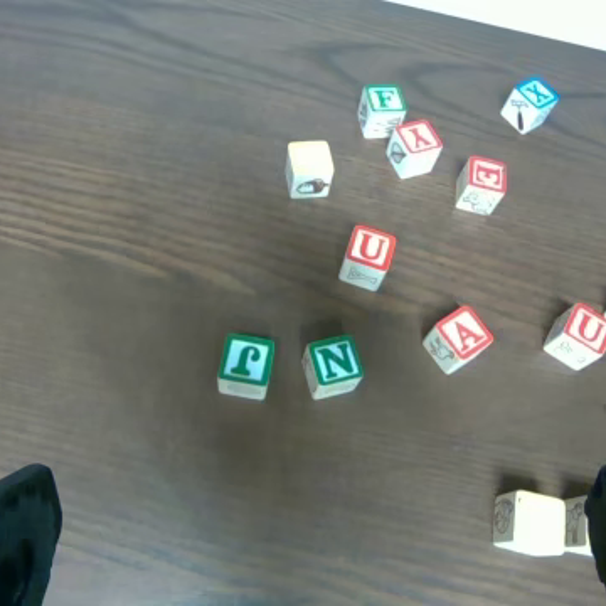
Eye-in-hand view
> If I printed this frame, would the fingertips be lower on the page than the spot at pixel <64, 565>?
No.
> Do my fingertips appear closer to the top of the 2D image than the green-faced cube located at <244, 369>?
No.
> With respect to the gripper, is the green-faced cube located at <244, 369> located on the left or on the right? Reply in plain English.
Left, that's it.
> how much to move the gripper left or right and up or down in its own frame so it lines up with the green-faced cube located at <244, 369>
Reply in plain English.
The alignment correction needed for the green-faced cube located at <244, 369> in the tool frame is 0.04 m to the left and 0.11 m down.
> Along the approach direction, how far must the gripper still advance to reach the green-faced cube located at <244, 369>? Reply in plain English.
The green-faced cube located at <244, 369> is 0.21 m ahead.
